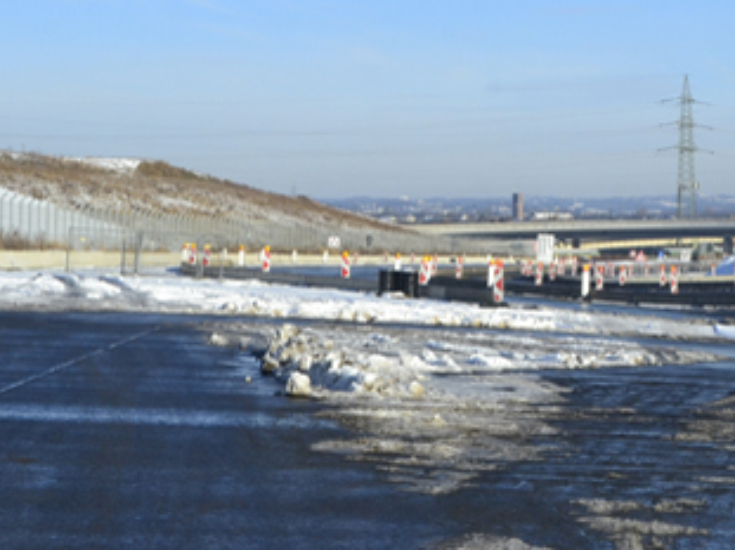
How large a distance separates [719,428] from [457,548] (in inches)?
219

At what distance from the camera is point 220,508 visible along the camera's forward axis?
7685 millimetres

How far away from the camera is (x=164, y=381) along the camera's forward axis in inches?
606

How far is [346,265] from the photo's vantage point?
1888 inches

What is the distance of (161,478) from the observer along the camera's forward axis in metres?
8.72

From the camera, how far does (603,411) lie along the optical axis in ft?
42.2

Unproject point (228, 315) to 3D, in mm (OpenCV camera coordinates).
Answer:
(-2743, 795, 30681)

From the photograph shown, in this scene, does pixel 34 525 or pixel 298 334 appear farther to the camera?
pixel 298 334

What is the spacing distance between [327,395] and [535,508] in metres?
5.99

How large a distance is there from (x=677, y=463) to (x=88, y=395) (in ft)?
20.0

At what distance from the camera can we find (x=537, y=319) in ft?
101

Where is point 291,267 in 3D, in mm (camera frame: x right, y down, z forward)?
(-3670, -346, 75640)

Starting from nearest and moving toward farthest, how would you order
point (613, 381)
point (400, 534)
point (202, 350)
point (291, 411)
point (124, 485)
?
1. point (400, 534)
2. point (124, 485)
3. point (291, 411)
4. point (613, 381)
5. point (202, 350)

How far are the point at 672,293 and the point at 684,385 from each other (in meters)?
32.7

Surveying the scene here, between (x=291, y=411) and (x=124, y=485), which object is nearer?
(x=124, y=485)

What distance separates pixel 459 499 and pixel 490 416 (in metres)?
4.26

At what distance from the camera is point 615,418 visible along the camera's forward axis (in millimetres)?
12311

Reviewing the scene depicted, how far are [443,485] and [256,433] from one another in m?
2.77

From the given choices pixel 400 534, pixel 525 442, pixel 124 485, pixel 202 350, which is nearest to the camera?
pixel 400 534

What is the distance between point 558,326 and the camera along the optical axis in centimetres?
2936

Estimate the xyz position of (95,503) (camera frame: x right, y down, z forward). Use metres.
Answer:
(-1.35, 1.14, 7.77)

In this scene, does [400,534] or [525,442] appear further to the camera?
[525,442]

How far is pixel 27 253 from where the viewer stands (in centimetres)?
6195
